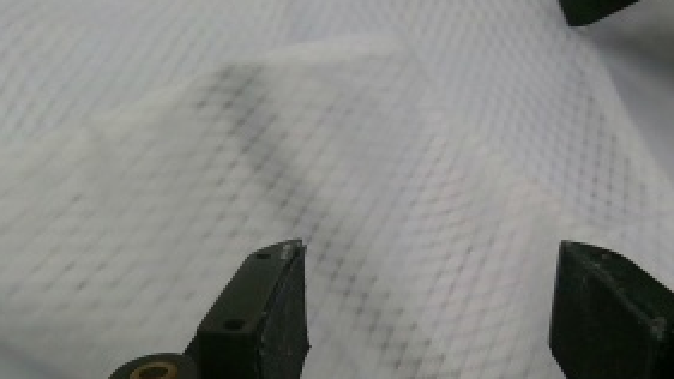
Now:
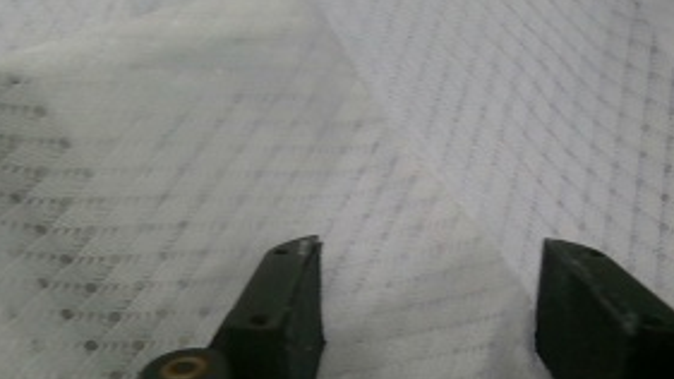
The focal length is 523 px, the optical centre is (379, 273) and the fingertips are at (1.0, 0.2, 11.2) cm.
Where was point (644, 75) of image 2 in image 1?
[585, 113]
